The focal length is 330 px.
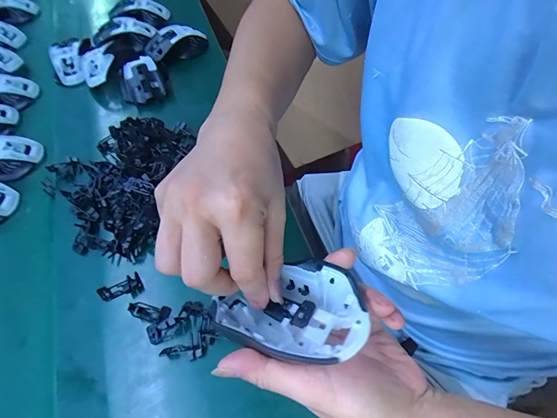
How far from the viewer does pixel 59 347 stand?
0.36m

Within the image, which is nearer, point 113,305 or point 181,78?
point 113,305

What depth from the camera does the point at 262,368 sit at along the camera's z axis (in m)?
0.20

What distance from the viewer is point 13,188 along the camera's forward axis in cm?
48.0

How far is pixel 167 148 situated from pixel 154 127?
0.05m

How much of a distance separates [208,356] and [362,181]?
25.4cm

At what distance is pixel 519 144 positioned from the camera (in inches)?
8.06

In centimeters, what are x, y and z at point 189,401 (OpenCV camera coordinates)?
(-8.8, 19.0, 32.4)

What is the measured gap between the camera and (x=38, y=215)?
461 millimetres

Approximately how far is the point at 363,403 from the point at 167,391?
0.22 m

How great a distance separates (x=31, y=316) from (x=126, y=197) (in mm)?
173

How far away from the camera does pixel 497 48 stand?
0.634 ft

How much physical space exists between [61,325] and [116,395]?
0.11m

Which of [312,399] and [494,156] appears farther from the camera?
[494,156]

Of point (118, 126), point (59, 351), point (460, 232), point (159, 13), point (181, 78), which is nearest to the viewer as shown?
point (460, 232)

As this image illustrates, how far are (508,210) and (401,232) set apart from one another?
0.389ft

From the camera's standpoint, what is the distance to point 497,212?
226 mm

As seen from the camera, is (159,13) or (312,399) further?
(159,13)

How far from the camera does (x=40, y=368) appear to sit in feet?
1.15

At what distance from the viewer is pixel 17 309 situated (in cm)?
38.8

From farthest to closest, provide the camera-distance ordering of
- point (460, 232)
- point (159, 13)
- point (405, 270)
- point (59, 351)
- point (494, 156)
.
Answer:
point (159, 13) → point (59, 351) → point (405, 270) → point (460, 232) → point (494, 156)

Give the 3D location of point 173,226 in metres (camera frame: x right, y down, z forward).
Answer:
(-0.067, 0.011, 0.208)

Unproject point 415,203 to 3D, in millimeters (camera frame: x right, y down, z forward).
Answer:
(117, -5, 279)
